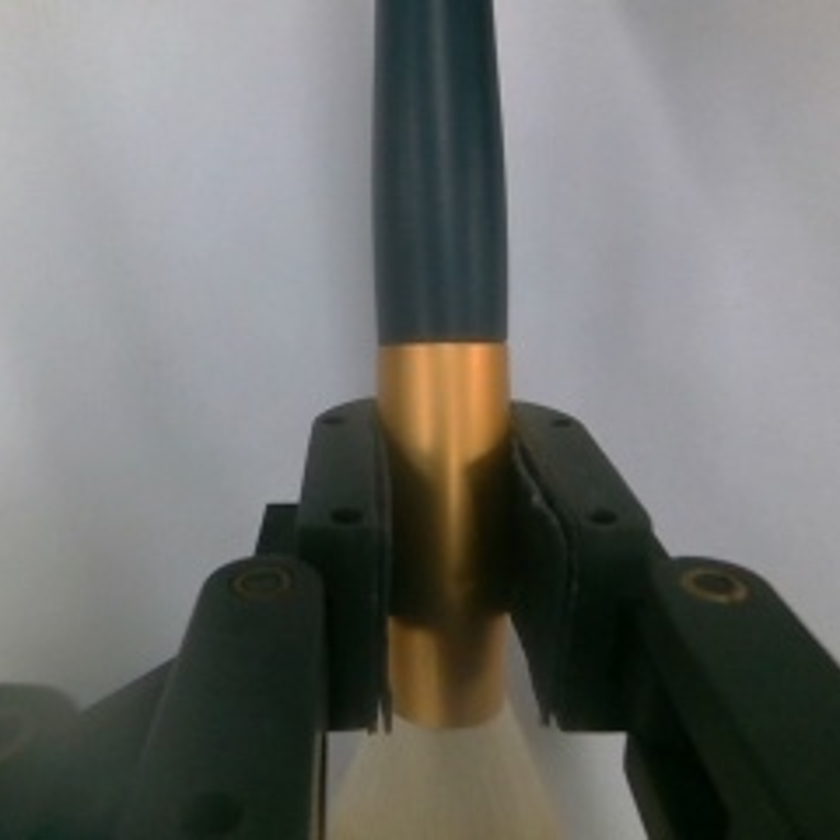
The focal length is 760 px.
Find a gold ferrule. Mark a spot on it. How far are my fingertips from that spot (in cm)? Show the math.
Where the fingertips would meet: at (433, 463), depth ≈ 11.2 cm
Gold ferrule: at (442, 379), depth ≈ 8.4 cm
Ahead = object depth - fingertip depth = 8.4 - 11.2 = -2.8 cm
Right of the fingertips ≈ -0.1 cm
Down from the fingertips ≈ -1.1 cm
Total distance = √(ahead² + right² + down²) = √((-2.8)² + (-0.1)² + (-1.1)²) = 3.0 cm
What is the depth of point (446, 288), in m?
0.08
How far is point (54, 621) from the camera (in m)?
0.15
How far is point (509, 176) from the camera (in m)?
0.15
